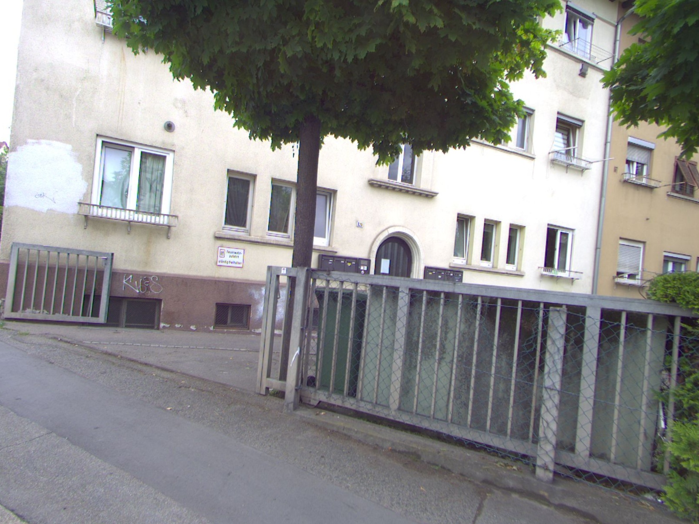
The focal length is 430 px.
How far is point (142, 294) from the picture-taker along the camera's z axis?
7111mm

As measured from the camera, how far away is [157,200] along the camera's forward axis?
292 inches

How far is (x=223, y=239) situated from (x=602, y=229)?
1078cm

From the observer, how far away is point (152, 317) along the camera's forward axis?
7.36 m

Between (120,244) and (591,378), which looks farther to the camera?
(120,244)

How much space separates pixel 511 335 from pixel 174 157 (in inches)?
253

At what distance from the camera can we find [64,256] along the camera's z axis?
6.69 m

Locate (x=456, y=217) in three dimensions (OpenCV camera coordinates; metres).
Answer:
(2.52, -1.00, 10.35)

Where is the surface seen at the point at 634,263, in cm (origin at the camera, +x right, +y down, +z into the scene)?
(869, 7, 1362)

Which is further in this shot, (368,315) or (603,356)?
(368,315)

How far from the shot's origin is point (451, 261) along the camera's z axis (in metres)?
10.3

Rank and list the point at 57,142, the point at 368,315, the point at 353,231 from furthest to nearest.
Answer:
the point at 353,231 > the point at 57,142 > the point at 368,315

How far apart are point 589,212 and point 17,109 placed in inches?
528

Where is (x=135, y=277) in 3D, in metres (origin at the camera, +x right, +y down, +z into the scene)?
(-3.60, 0.25, 7.08)

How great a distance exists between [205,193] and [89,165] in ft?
6.12

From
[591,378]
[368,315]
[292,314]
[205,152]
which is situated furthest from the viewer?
[205,152]

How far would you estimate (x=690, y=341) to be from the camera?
8.87 feet

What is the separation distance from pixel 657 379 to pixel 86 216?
739 centimetres

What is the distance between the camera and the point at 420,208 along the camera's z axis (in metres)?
9.88

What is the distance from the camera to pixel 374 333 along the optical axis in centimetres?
369

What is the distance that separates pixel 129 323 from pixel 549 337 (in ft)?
21.7

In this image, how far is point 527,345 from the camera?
3179 millimetres
